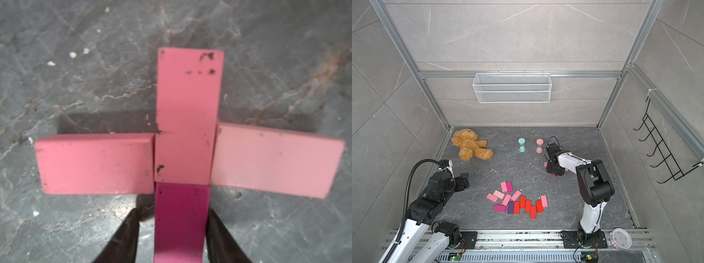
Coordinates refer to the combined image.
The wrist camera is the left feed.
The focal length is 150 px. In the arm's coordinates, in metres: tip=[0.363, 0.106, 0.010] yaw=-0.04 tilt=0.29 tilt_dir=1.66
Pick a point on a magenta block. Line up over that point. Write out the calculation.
Magenta block: pixel (181, 222)
Where the gripper would land: (175, 215)
Gap right in the image ≈ 0.004 m
Gap up in the image ≈ 0.007 m (measured in the arm's xy plane; from this camera angle, the point appears below the landing spot)
Image right, in the arm's axes = (cos(yaw), sin(yaw)) = (cos(-0.04), sin(-0.04)) = (0.999, -0.040)
Image up, in the arm's axes = (-sin(yaw), cos(yaw)) = (0.040, 0.999)
Move = gap right × image right + gap up × image up = 0.004 × (0.999, -0.040) + 0.007 × (0.040, 0.999) = (0.004, 0.007) m
Goal = tip + move = (0.363, 0.106) + (0.004, 0.007) = (0.367, 0.113) m
Length of the move = √(0.004² + 0.007²) = 0.008 m
Lined up to begin with (within 0.02 m)? 0.008 < 0.02, so yes
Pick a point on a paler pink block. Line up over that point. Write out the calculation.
Paler pink block: pixel (275, 159)
Where the gripper would land: (175, 215)
Gap right in the image ≈ 0.049 m
Gap up in the image ≈ 0.041 m
Image right, in the arm's axes = (cos(yaw), sin(yaw)) = (cos(-0.04), sin(-0.04)) = (0.999, -0.040)
Image up, in the arm's axes = (-sin(yaw), cos(yaw)) = (0.040, 0.999)
Move = gap right × image right + gap up × image up = 0.049 × (0.999, -0.040) + 0.041 × (0.040, 0.999) = (0.051, 0.039) m
Goal = tip + move = (0.363, 0.106) + (0.051, 0.039) = (0.414, 0.145) m
Length of the move = √(0.051² + 0.039²) = 0.064 m
Lined up to begin with (within 0.02 m)? 0.064 ≥ 0.02, so no
